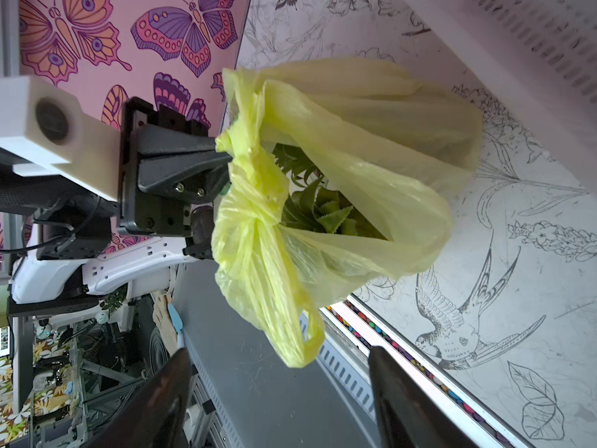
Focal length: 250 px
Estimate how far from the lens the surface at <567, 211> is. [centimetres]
The camera is 25.2 centimetres from the surface at <567, 211>.
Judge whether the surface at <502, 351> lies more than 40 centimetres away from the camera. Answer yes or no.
No.
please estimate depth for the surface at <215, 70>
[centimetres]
Estimated at 63.8 centimetres.
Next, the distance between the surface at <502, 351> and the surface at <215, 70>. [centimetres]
Looks like 74.8 centimetres.
